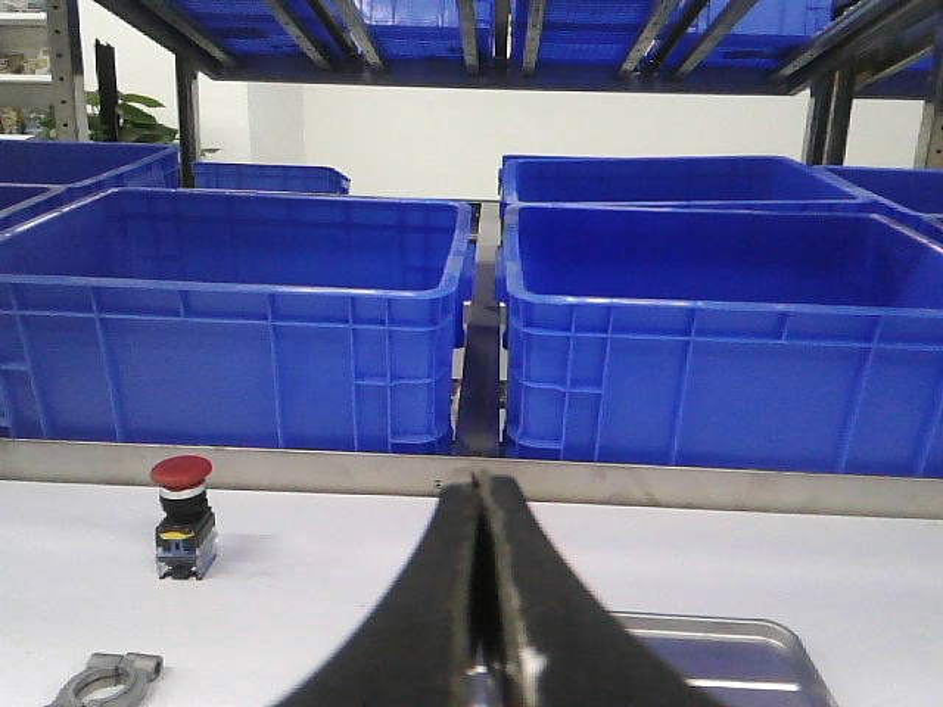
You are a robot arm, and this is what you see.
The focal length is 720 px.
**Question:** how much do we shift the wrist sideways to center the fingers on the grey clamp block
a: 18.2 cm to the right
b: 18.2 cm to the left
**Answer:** b

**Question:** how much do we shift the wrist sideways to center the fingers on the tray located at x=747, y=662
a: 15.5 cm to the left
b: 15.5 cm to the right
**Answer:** b

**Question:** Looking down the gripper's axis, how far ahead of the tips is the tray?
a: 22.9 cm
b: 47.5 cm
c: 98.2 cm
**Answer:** a

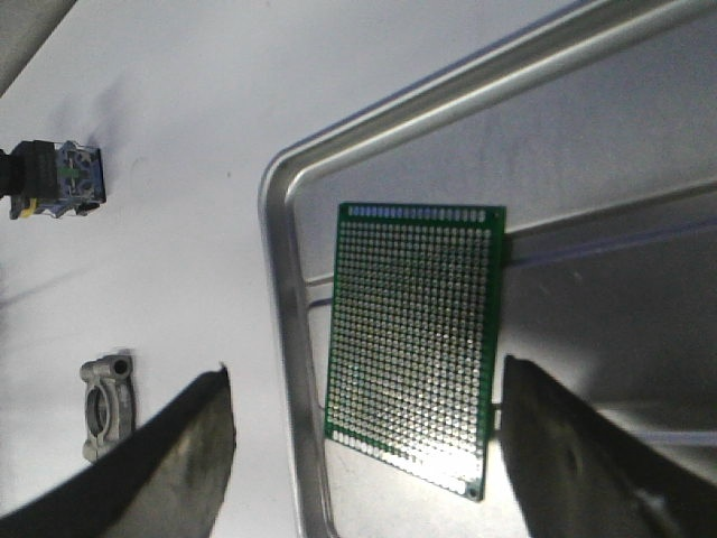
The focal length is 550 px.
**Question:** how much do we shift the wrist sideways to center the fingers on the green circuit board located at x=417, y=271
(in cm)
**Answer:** 1.5 cm to the right

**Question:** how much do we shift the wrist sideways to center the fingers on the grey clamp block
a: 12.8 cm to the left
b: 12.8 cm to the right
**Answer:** a

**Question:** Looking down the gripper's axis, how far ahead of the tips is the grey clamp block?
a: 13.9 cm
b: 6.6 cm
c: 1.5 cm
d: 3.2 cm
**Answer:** a

